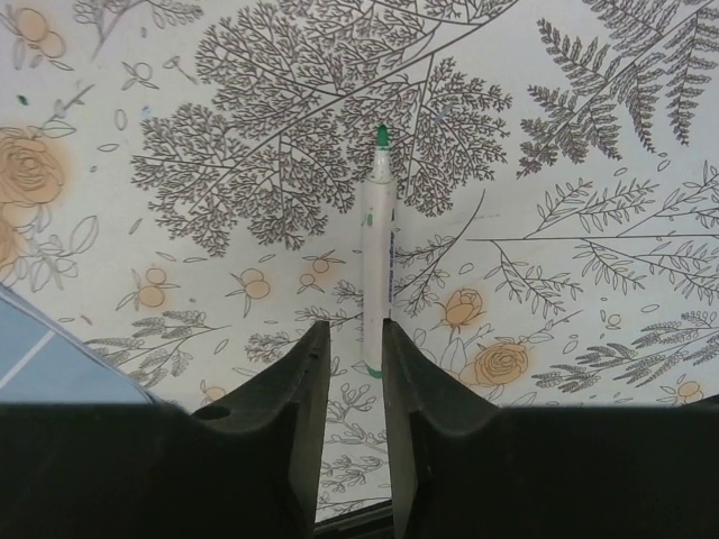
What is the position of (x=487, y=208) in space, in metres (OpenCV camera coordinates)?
(0.052, -0.027, 0.180)

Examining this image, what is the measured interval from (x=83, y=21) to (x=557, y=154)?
175 millimetres

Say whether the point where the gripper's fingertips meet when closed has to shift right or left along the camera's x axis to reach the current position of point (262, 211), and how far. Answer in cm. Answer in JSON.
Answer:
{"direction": "left", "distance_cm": 3.8}

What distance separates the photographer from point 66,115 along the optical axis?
6.27 inches

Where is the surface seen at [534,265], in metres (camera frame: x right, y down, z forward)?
(0.076, -0.004, 0.192)

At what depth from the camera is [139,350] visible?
20.8 cm

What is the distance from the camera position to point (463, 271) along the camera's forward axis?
193 millimetres

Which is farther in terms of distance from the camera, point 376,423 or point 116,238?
point 376,423

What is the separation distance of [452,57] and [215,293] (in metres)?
0.13

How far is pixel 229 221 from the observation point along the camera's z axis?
180 mm

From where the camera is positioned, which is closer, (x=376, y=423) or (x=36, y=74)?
(x=36, y=74)

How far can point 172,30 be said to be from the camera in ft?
0.49

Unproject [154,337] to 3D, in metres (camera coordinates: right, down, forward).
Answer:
(-0.096, 0.029, 0.204)

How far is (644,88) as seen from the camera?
0.524ft

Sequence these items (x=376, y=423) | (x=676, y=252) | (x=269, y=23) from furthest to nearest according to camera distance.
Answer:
(x=376, y=423)
(x=676, y=252)
(x=269, y=23)

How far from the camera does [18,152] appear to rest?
0.17 meters

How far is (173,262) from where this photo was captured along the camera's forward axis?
0.614 ft

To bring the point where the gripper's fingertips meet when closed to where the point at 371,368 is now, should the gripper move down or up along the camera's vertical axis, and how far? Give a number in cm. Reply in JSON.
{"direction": "down", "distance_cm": 2.6}

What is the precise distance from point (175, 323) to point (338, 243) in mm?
85

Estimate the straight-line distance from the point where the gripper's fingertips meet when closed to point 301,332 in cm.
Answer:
6.2

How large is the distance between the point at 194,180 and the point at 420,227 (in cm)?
9.2

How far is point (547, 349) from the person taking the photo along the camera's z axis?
8.40 inches

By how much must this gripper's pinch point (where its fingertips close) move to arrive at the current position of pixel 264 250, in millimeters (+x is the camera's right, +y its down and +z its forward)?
(-39, -29, 37)

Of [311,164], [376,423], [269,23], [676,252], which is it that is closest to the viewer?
[269,23]

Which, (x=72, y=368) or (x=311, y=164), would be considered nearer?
(x=311, y=164)

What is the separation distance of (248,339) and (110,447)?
7.00 inches

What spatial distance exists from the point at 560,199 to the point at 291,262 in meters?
0.11
